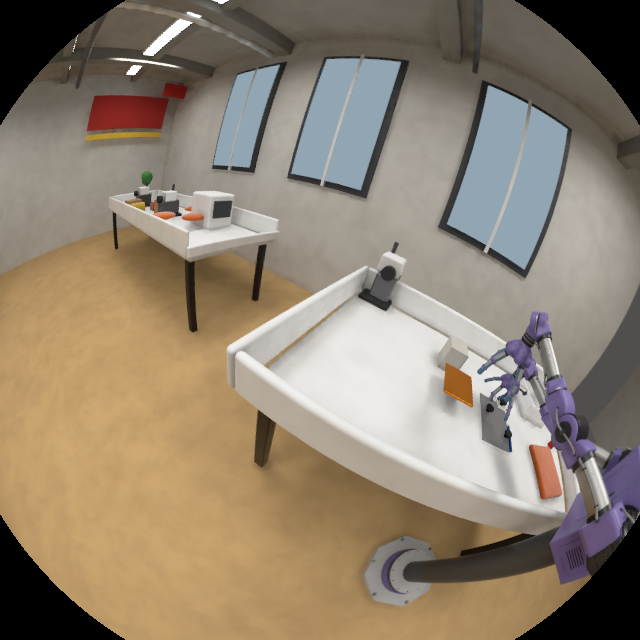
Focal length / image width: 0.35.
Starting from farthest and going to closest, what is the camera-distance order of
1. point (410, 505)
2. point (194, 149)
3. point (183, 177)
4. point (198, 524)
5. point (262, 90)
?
point (183, 177) > point (194, 149) > point (262, 90) > point (410, 505) > point (198, 524)

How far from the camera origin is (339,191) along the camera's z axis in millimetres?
2501

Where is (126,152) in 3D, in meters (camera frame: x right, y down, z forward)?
(-4.588, -3.971, 2.832)

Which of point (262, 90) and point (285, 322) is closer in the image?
point (285, 322)

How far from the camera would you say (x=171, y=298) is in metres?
2.314

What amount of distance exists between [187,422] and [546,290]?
12.190 feet

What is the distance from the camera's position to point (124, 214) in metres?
2.020

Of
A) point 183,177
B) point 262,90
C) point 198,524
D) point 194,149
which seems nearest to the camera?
point 198,524

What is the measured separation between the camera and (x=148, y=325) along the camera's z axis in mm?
1861

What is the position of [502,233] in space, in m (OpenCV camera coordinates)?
(1.929, -0.914, 1.711)

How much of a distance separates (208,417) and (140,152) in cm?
626.3

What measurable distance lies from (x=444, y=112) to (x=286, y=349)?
3.187 meters

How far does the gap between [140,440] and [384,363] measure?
1.639m

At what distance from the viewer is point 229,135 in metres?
2.767

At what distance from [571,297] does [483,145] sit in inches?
79.28

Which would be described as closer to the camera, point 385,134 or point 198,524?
point 198,524

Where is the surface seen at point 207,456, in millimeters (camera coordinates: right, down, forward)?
(-723, 877, 1140)

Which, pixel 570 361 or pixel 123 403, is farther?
pixel 570 361

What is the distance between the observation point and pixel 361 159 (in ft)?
7.023

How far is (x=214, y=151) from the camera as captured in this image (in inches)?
122.76

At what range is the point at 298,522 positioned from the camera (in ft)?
3.115

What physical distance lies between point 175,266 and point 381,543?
4023 mm

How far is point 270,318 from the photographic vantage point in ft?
8.296
